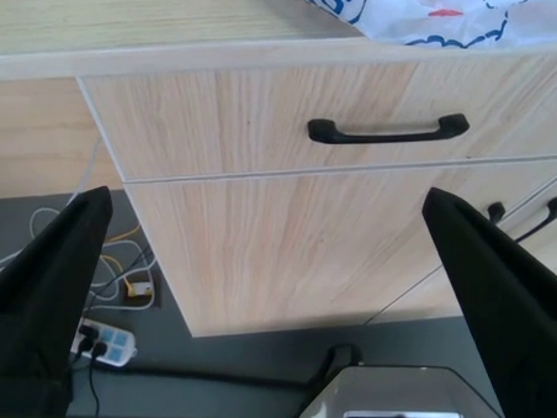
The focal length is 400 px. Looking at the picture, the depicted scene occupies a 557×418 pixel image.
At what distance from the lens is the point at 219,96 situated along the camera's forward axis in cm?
26.7

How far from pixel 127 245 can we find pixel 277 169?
80.7cm

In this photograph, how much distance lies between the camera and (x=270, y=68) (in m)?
0.253

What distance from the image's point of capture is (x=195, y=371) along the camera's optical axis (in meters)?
0.970

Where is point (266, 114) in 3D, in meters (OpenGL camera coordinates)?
(-0.009, 0.068, -0.293)

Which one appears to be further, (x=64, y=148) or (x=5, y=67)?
(x=64, y=148)

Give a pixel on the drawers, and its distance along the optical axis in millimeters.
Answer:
(341, 197), 428 millimeters

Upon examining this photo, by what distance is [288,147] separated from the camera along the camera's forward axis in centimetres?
33.5

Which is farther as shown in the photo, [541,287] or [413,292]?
[413,292]

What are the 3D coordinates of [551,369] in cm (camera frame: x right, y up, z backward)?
(5.2, -3.1, -8.3)

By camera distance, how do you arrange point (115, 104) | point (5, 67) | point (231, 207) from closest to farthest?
point (5, 67)
point (115, 104)
point (231, 207)

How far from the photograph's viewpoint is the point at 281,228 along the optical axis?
476 mm

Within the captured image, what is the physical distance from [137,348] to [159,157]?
2.625 ft

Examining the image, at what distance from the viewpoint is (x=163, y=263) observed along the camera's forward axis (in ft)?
1.692

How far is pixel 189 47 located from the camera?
0.752 ft

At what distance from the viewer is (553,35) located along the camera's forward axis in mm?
241

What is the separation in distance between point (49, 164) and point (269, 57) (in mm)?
936

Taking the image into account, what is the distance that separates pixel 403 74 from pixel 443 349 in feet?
3.289
